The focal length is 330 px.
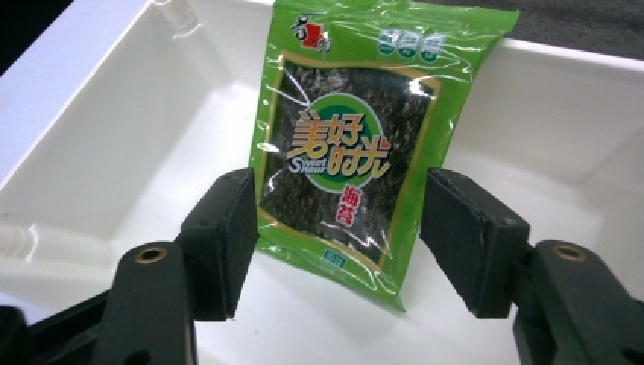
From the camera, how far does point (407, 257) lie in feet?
0.518

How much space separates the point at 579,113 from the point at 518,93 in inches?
1.04

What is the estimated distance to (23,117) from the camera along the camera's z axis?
1.074 ft

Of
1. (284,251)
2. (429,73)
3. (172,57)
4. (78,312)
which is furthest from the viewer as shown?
(172,57)

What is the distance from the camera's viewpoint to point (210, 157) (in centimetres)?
25.0

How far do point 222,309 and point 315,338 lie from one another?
0.126 meters

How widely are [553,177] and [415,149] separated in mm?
94

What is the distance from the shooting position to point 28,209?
0.186 meters

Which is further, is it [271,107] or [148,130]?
[148,130]

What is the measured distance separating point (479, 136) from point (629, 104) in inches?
2.56

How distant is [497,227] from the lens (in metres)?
0.072

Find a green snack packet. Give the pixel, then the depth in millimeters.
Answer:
(345,143), 168 millimeters

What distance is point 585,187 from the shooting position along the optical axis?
17.4 centimetres

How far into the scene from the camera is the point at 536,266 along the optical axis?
0.067 metres

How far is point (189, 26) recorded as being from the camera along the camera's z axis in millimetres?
225

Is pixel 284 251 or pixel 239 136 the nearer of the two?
pixel 284 251

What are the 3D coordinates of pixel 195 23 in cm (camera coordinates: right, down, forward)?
(-8.6, -10.9, 22.5)

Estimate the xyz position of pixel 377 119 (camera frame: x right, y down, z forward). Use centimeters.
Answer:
(2.7, -3.0, 15.7)
